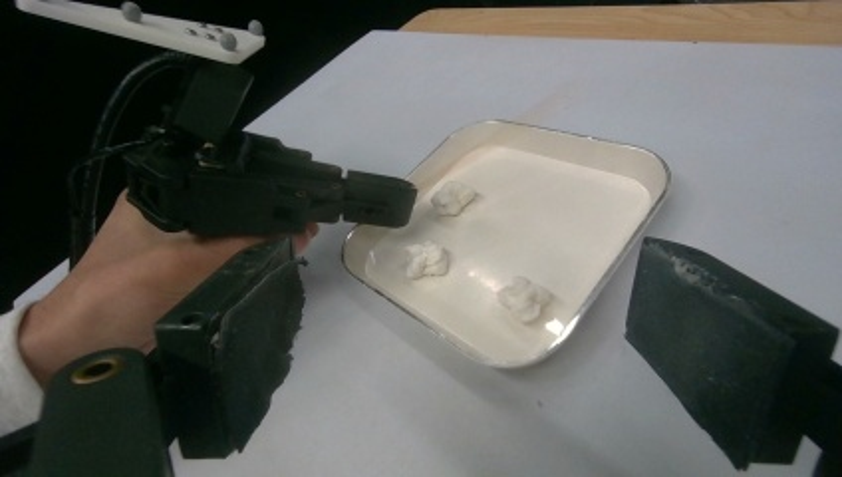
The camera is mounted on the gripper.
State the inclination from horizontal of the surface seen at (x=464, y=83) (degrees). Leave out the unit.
0
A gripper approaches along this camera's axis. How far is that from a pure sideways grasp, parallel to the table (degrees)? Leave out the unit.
43
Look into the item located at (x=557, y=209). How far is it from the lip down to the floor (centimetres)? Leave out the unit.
1.5
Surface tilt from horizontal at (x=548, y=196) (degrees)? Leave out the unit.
1
